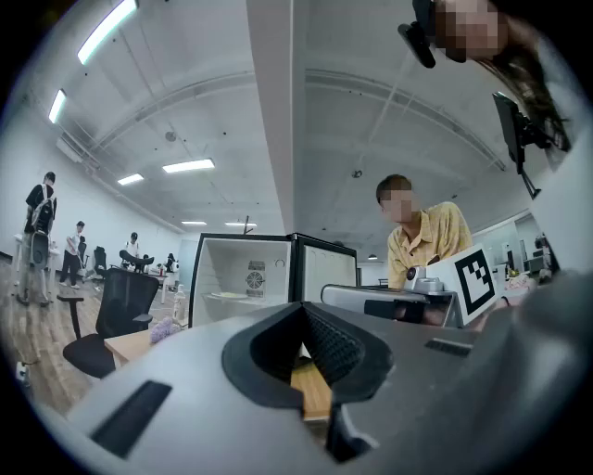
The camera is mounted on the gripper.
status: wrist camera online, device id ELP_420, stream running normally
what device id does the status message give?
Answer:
ELP_420
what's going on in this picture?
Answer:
a fisheye view past a gripper's dark jaws shows a bright office-like room with an open box-like cabinet, an office chair and several people around.
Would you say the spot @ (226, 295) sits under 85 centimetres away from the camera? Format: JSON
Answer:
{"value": true}
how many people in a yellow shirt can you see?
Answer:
just one
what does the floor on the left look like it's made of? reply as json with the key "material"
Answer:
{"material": "wood"}
